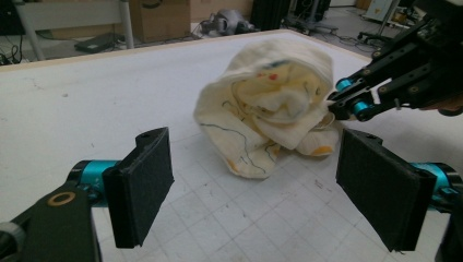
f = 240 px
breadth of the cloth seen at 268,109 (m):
0.116
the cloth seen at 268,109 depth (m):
0.201
